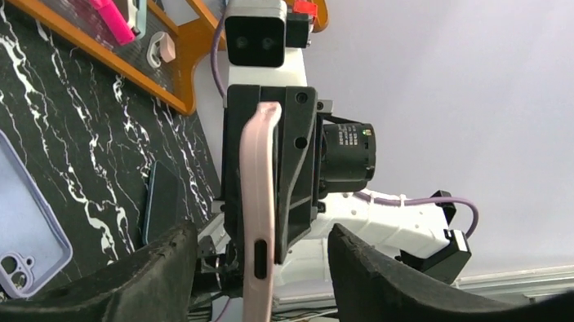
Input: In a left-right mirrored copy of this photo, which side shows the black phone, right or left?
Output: Right.
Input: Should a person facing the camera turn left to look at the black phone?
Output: No.
